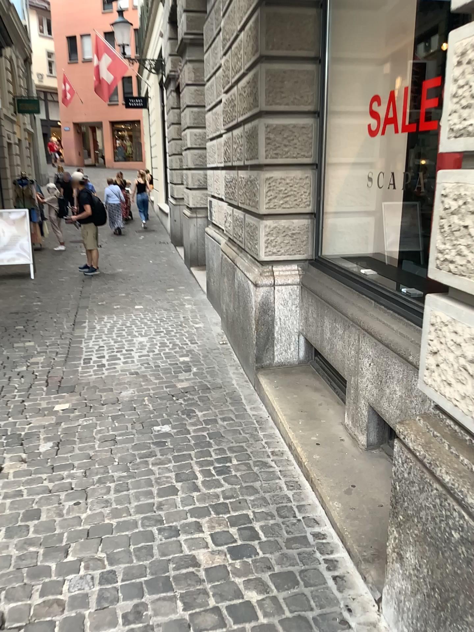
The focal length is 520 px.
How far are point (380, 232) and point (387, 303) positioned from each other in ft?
4.30

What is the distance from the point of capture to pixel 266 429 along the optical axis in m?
3.06

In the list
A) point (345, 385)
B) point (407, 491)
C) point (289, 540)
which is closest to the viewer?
point (407, 491)

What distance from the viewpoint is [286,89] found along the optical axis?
3301 millimetres

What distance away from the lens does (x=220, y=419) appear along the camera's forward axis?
3.22 m

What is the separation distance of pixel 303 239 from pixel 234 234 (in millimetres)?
821

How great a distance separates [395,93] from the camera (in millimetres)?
2496

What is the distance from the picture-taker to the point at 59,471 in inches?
104

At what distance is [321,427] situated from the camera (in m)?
2.84

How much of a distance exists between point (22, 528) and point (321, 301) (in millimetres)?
2031

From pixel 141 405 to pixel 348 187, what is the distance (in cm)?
203

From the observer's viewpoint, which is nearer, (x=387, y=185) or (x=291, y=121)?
(x=291, y=121)

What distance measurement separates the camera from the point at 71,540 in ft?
6.87

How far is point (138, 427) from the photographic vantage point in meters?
3.15

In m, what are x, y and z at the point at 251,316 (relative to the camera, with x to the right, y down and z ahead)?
(0.11, 0.05, 3.78)

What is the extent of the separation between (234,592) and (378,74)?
124 inches

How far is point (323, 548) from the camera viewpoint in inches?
79.5

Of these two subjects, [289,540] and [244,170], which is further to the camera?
[244,170]

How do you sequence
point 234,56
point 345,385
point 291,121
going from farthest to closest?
point 234,56 → point 291,121 → point 345,385

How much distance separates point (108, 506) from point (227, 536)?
572mm

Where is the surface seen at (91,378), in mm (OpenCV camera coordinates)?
(-1109, 526, 4020)

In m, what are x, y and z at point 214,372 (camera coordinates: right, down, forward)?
(-0.16, 0.49, 4.07)

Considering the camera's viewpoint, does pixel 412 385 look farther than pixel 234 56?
No
